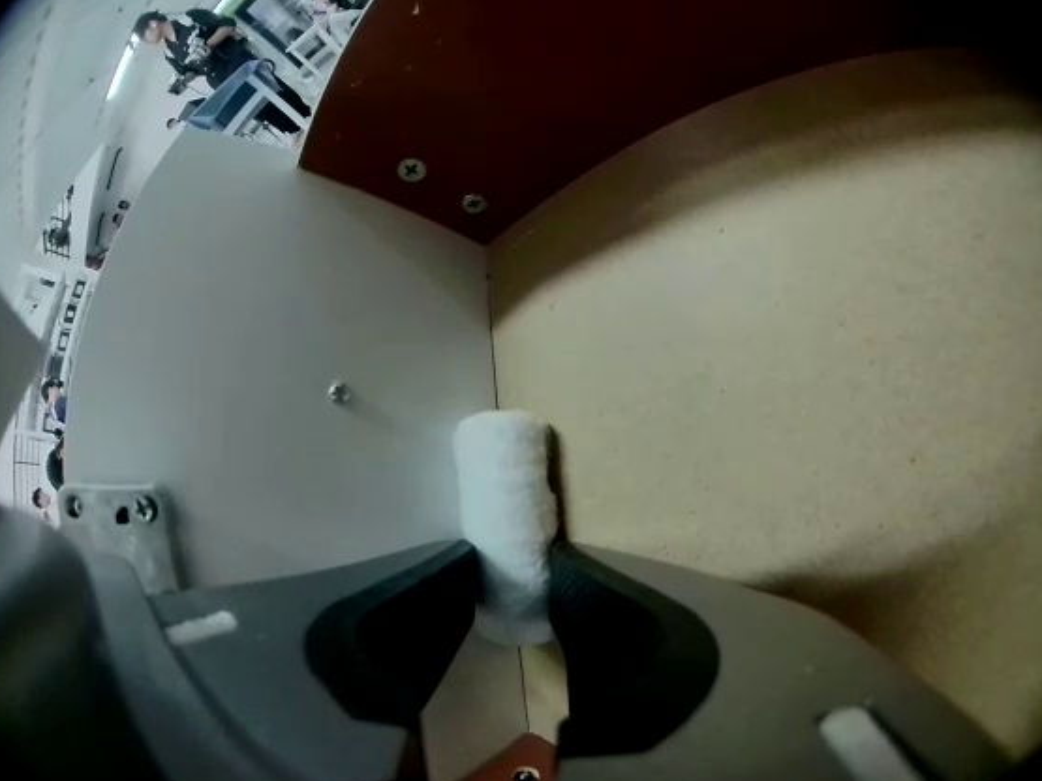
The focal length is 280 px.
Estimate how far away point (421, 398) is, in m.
0.113
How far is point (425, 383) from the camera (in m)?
0.114
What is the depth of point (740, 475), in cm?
6.8
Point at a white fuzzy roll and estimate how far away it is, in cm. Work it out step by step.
Location: (502, 447)
Endpoints: (464, 532), (557, 523)
Apparent span = √((557 - 464)² + (532 - 523)²) = 93 px
Physical span ≈ 3.6 cm
Distance from the camera = focal length × physical span / apparent span = 280 × 3.6 / 93 = 10.8 cm
